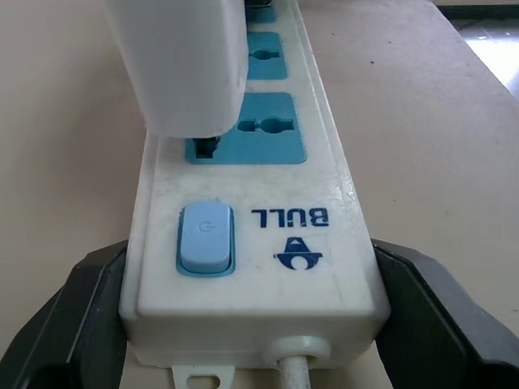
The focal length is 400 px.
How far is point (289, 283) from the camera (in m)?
0.083
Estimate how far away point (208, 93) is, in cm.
8.7
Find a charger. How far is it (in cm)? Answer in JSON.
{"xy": [183, 50], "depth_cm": 7.4}
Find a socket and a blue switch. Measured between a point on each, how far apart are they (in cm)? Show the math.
Socket: at (261, 132), depth ~ 11.4 cm
Blue switch: at (204, 238), depth ~ 8.6 cm
Gap in the image plane ~ 3.4 cm
Depth gap = 11.4 - 8.6 = 2.8 cm
Distance = sqrt(gap in the image plane**2 + depth gap**2) = sqrt(3.4**2 + 2.8**2) = 4.4 cm
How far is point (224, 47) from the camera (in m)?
0.078
